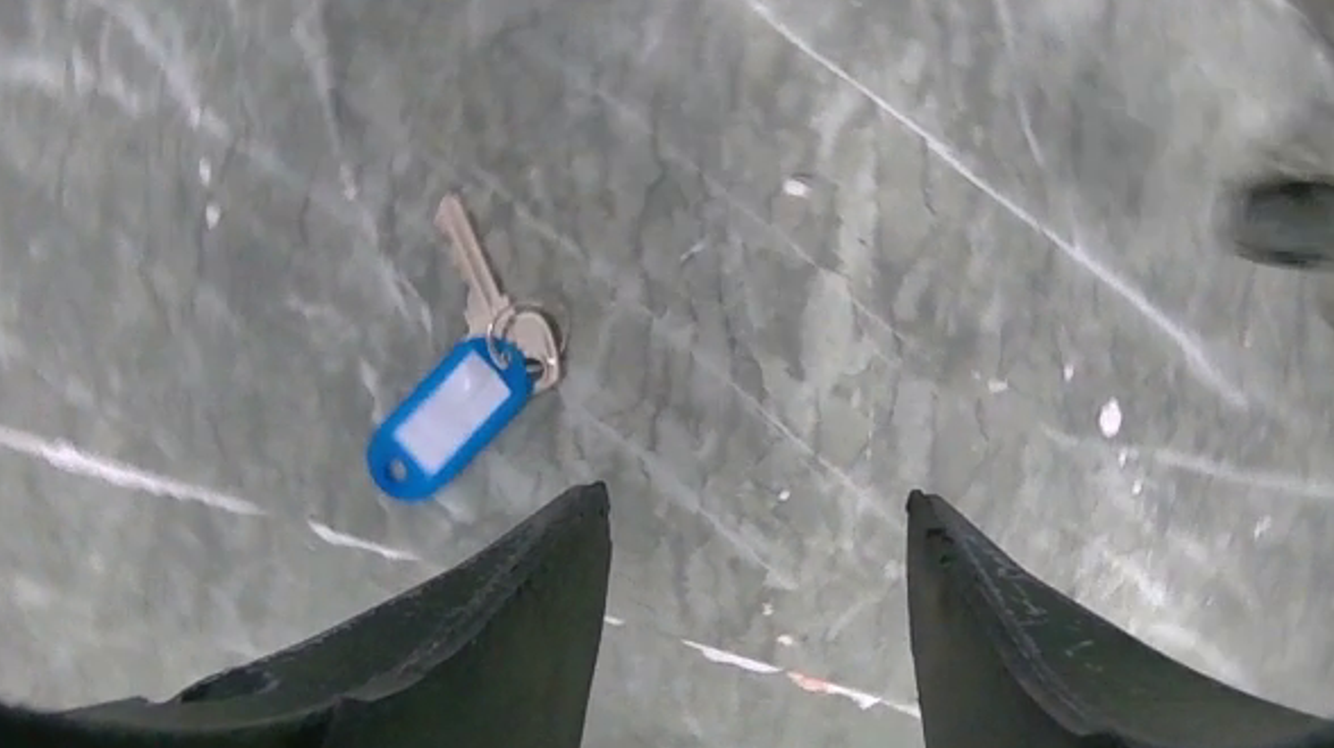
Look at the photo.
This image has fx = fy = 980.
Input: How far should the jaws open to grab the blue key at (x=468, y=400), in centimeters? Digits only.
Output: 2.2
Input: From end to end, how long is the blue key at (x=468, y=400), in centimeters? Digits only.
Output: 5.0
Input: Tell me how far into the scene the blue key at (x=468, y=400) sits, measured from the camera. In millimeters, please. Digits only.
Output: 238
